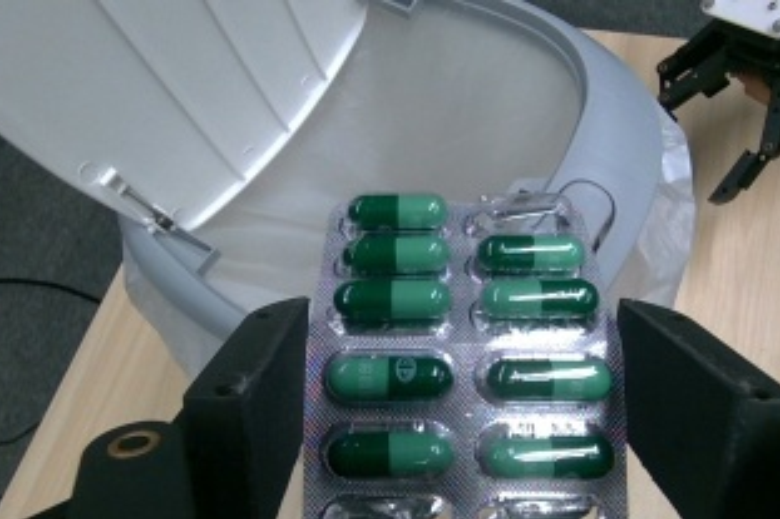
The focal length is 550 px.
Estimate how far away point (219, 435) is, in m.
0.065
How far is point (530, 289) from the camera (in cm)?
8.7
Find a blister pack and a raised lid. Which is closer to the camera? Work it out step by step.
Blister pack: pixel (465, 392), depth ≈ 8.2 cm
Raised lid: pixel (119, 86), depth ≈ 18.7 cm
Comparison: 8.2 < 18.7
Closer: blister pack
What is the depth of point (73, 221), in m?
1.425
